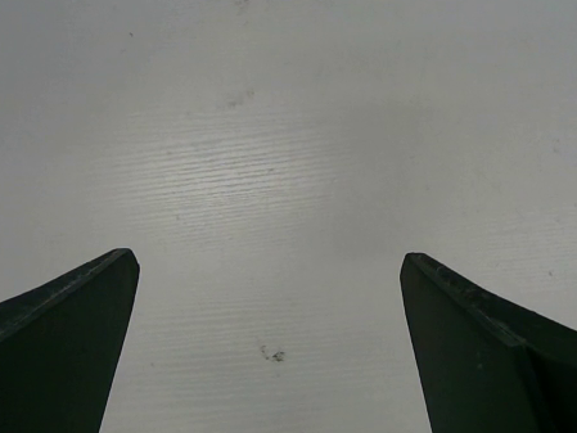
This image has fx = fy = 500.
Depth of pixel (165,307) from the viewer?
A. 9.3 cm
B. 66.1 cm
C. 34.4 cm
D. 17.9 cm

C

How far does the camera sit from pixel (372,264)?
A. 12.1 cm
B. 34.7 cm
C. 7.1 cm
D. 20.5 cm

B

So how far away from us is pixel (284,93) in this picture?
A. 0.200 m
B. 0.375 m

B

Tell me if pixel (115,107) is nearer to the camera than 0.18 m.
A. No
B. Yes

A

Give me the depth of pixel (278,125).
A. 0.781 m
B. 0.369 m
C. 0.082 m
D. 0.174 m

B

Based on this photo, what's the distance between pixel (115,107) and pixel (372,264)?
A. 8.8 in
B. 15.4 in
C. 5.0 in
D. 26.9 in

A

